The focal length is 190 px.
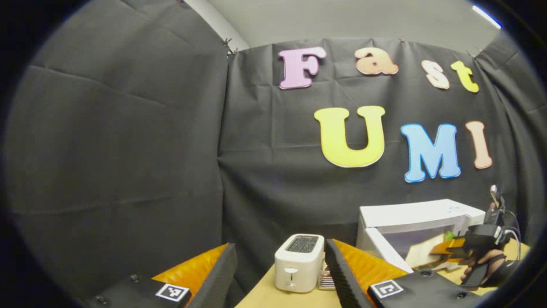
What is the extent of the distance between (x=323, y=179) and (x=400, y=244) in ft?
1.596

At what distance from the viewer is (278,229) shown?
86.1 cm

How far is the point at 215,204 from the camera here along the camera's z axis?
874 mm

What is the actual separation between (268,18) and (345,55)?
189.6cm

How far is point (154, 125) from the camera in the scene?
0.628 m

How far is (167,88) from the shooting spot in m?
0.693

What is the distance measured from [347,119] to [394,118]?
0.861 ft

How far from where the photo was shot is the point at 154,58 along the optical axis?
0.607 meters

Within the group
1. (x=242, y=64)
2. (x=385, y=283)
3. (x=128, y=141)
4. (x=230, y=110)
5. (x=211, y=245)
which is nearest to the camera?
(x=385, y=283)

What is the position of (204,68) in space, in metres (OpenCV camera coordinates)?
(-0.402, -0.564, 0.924)

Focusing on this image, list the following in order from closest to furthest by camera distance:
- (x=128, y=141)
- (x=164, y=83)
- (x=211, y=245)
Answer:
(x=128, y=141) → (x=164, y=83) → (x=211, y=245)

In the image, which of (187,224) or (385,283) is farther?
(187,224)

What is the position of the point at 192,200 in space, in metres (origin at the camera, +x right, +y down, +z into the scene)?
(-0.362, 0.231, 0.751)

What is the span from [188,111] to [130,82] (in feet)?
1.107

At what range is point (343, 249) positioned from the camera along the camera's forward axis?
118 millimetres

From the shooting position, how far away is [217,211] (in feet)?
2.868

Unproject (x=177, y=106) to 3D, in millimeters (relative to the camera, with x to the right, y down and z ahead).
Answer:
(-439, -251, 742)

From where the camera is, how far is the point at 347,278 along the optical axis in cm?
7.7

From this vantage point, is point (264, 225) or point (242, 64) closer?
point (264, 225)

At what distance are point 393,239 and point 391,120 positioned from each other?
0.665 metres

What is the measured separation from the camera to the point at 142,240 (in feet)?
1.563

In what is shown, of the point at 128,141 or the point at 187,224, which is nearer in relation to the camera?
the point at 128,141

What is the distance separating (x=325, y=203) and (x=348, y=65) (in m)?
0.903
